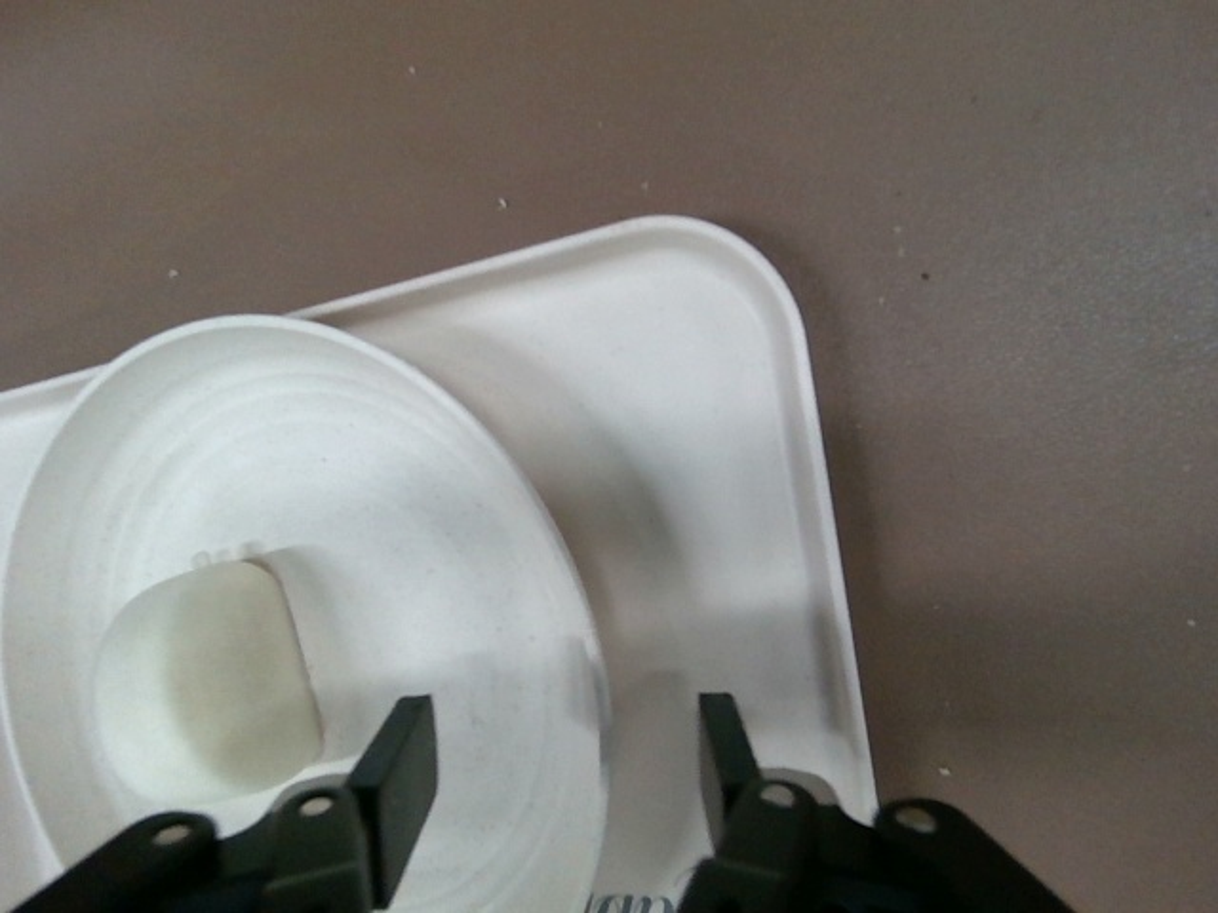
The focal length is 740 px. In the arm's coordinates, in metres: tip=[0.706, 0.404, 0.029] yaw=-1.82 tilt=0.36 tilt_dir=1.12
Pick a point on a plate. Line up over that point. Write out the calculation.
Plate: at (269, 442)
Where the gripper would land: (595, 698)
Gap right in the image ≈ -0.099 m
Gap up in the image ≈ 0.064 m
Image right, in the arm's axes = (cos(yaw), sin(yaw)) = (cos(-1.82), sin(-1.82)) = (-0.247, -0.969)
Image up, in the arm's axes = (-sin(yaw), cos(yaw)) = (0.969, -0.247)
Move = gap right × image right + gap up × image up = -0.099 × (-0.247, -0.969) + 0.064 × (0.969, -0.247) = (0.086, 0.080) m
New position = tip + move = (0.706, 0.404) + (0.086, 0.080) = (0.792, 0.484) m
Distance to move = √(0.086² + 0.080²) = 0.117 m
Lined up already (within 0.02 m)? 0.117 ≥ 0.02, so no
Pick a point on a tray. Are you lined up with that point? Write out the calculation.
Tray: at (628, 352)
Where the gripper would land: (595, 698)
Gap right in the image ≈ 0.007 m
Gap up in the image ≈ 0.084 m
Image right, in the arm's axes = (cos(yaw), sin(yaw)) = (cos(-1.82), sin(-1.82)) = (-0.247, -0.969)
Image up, in the arm's axes = (-sin(yaw), cos(yaw)) = (0.969, -0.247)
Move = gap right × image right + gap up × image up = 0.007 × (-0.247, -0.969) + 0.084 × (0.969, -0.247) = (0.080, -0.028) m
New position = tip + move = (0.706, 0.404) + (0.080, -0.028) = (0.786, 0.376) m
Distance to move = √(0.080² + (-0.028)²) = 0.085 m
Lined up (within 0.02 m)? 0.085 ≥ 0.02, so no
